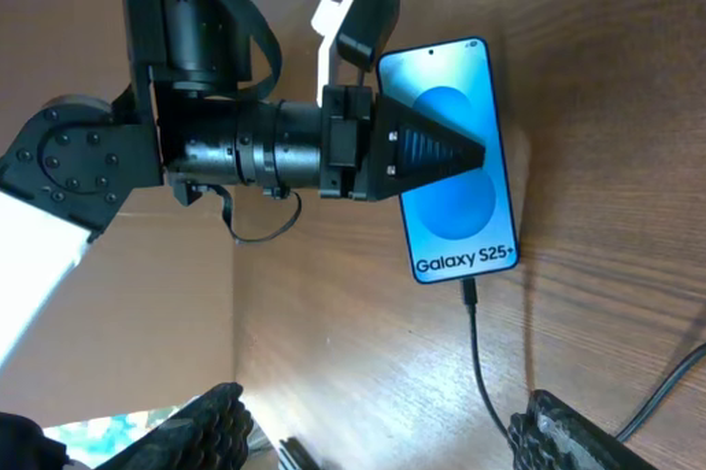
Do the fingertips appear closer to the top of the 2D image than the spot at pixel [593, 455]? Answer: yes
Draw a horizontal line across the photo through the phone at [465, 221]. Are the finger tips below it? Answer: yes
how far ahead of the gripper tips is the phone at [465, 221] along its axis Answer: approximately 21.5 centimeters
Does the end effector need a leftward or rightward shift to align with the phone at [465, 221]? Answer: right
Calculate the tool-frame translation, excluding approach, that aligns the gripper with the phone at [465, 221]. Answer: 5.4 centimeters to the right and 4.1 centimeters down
